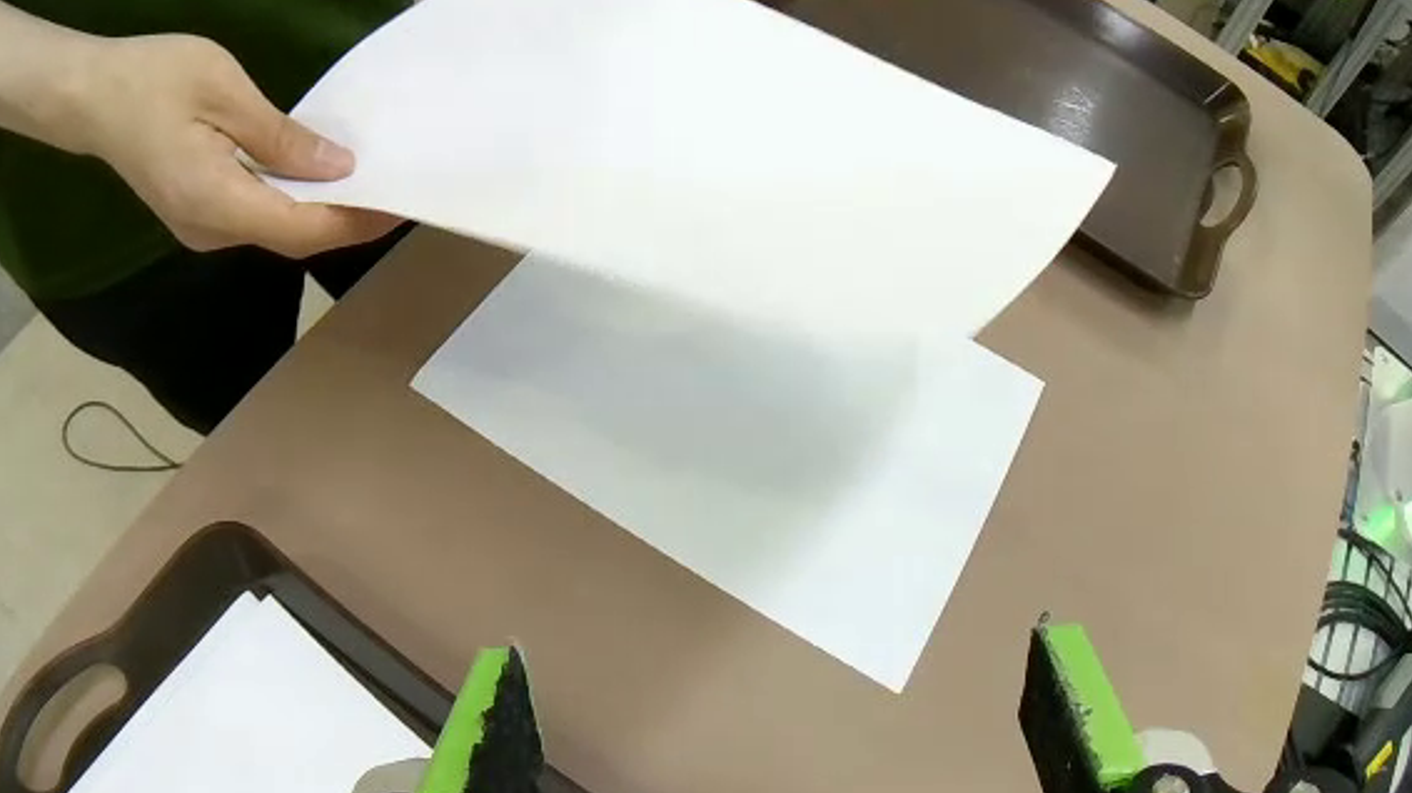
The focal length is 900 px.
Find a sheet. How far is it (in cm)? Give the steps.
Pixel: (819, 477)
Opposite edges: (515, 272), (974, 540)
Apparent size = sqrt((974 - 515)**2 + (540 - 272)**2) = 532 px
Actual size ~ 29.3 cm
Depth = focal length * actual size / apparent size = 900 * 29.3 / 532 = 49.6 cm
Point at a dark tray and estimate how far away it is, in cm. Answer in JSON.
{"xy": [979, 18], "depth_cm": 68.4}
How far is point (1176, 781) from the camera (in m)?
0.095
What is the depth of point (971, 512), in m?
0.472
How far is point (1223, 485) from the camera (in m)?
0.509
